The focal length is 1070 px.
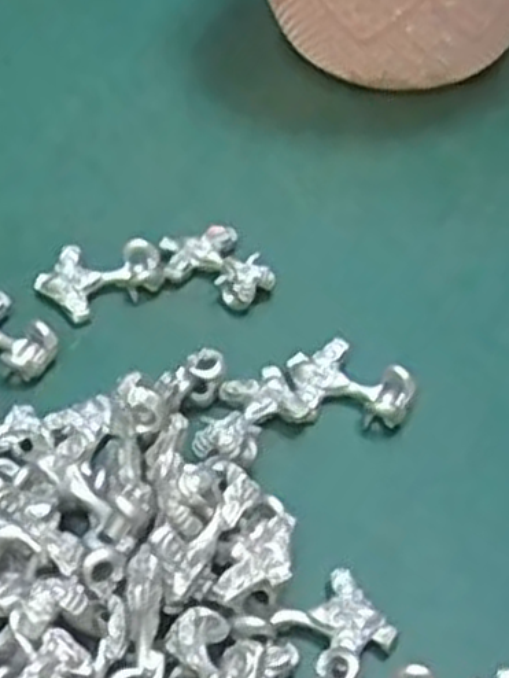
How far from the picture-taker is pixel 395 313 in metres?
0.37

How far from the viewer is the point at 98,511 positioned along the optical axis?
0.30 meters

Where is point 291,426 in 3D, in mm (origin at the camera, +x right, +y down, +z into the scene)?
(12, 27, 335)

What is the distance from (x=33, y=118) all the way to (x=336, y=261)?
5.84 inches

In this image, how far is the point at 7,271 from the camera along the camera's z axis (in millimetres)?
386

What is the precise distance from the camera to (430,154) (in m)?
0.43

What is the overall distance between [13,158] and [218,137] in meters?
0.08

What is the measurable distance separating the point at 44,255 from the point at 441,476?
0.16m

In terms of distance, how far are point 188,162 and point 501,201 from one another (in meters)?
0.12

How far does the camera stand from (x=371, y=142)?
43.0cm

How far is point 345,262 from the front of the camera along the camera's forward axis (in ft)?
1.26

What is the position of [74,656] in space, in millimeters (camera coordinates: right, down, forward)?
(-42, 74, 253)

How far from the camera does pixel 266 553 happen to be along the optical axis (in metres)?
0.28

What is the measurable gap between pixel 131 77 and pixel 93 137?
0.04 m

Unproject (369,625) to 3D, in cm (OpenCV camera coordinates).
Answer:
(3.1, 7.7, 28.3)

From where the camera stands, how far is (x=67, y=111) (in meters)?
0.45

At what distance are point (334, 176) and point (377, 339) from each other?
0.09 metres

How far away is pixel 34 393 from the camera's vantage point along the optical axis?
0.35 metres
